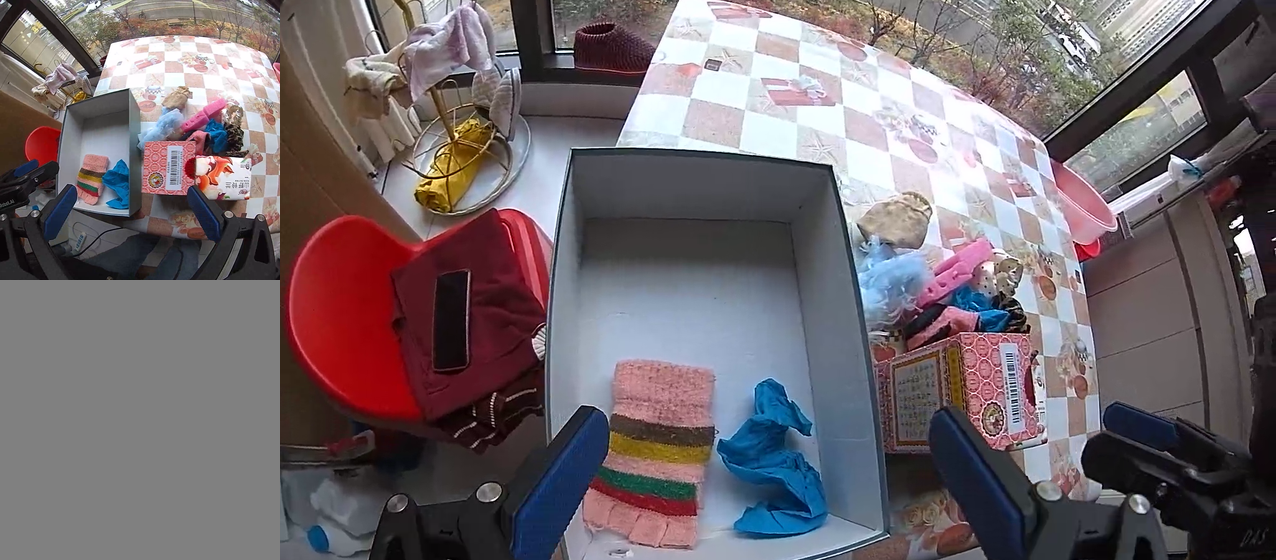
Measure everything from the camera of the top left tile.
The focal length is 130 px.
The Euclidean distance from the red carton at (167, 169) to the tabletop at (194, 71) measures 37.3 centimeters.
The range from the camera to the spot at pixel (90, 177) is 34.3 centimeters.
For the red carton at (167, 169) versus the tabletop at (194, 71), the deeper object is the tabletop.
The camera sees the spot at pixel (183, 178) at a depth of 17.0 centimeters.
Measured from the camera, the spot at pixel (144, 183) is 18.2 centimeters away.
Of the spot at pixel (43, 172) and the spot at pixel (129, 225), the shallower in depth is the spot at pixel (43, 172).
The distance from the spot at pixel (183, 178) to the spot at pixel (115, 228) is 90.6 centimeters.
